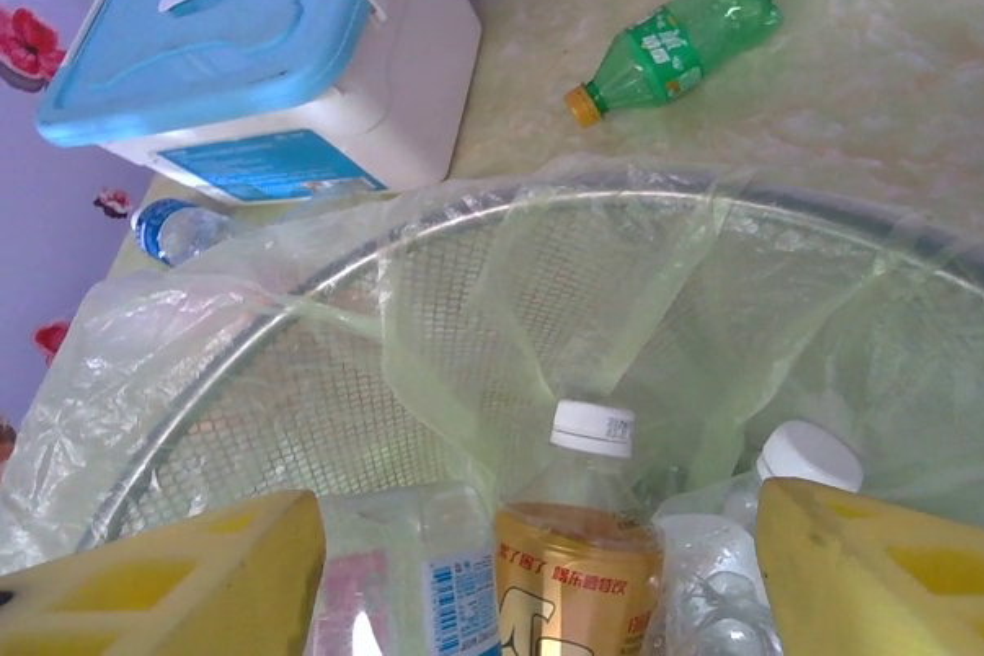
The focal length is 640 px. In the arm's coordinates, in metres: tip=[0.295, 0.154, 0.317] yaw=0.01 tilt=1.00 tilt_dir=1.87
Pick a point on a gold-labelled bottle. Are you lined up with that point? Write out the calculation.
Gold-labelled bottle: at (578, 542)
Going straight down, the gripper lands at: (777, 579)
Error right in the image ≈ -0.042 m
Error up in the image ≈ 0.008 m
Image right, in the arm's axes = (cos(yaw), sin(yaw)) = (cos(0.01), sin(0.01)) = (1.000, 0.010)
Image up, in the arm's axes = (-sin(yaw), cos(yaw)) = (-0.010, 1.000)
Move = error right * image right + error up * image up = -0.042 * (1.000, 0.010) + 0.008 * (-0.010, 1.000) = (-0.042, 0.008) m
Goal = tip + move = (0.295, 0.154) + (-0.042, 0.008) = (0.253, 0.162) m
Length of the move = sqrt((-0.042)^2 + 0.008^2) = 0.043 m
Lined up (within 0.02 m)? 0.043 >= 0.02, so no
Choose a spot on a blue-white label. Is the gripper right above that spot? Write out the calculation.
Blue-white label: at (459, 581)
Going straight down, the gripper lands at: (777, 579)
Error right in the image ≈ -0.065 m
Error up in the image ≈ -0.004 m
Image right, in the arm's axes = (cos(yaw), sin(yaw)) = (cos(0.01), sin(0.01)) = (1.000, 0.010)
Image up, in the arm's axes = (-sin(yaw), cos(yaw)) = (-0.010, 1.000)
Move = error right * image right + error up * image up = -0.065 * (1.000, 0.010) + (-0.004) * (-0.010, 1.000) = (-0.065, -0.005) m
Goal = tip + move = (0.295, 0.154) + (-0.065, -0.005) = (0.230, 0.149) m
Length of the move = sqrt((-0.065)^2 + (-0.005)^2) = 0.065 m
Lined up (within 0.02 m)? 0.065 >= 0.02, so no
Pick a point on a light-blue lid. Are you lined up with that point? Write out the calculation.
Light-blue lid: at (255, 48)
Going straight down, the gripper lands at: (777, 579)
Error right in the image ≈ -0.247 m
Error up in the image ≈ 0.321 m
Image right, in the arm's axes = (cos(yaw), sin(yaw)) = (cos(0.01), sin(0.01)) = (1.000, 0.010)
Image up, in the arm's axes = (-sin(yaw), cos(yaw)) = (-0.010, 1.000)
Move = error right * image right + error up * image up = -0.247 * (1.000, 0.010) + 0.321 * (-0.010, 1.000) = (-0.250, 0.319) m
Goal = tip + move = (0.295, 0.154) + (-0.250, 0.319) = (0.045, 0.473) m
Length of the move = sqrt((-0.250)^2 + 0.319^2) = 0.405 m
Lined up (within 0.02 m)? 0.405 >= 0.02, so no
